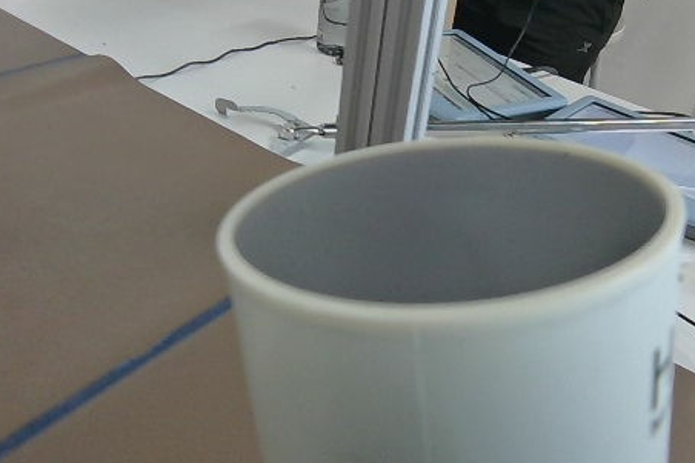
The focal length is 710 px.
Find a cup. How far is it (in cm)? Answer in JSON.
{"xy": [446, 440], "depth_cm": 9.1}
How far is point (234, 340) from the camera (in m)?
0.433
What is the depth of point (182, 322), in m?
0.441
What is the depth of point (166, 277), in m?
0.475
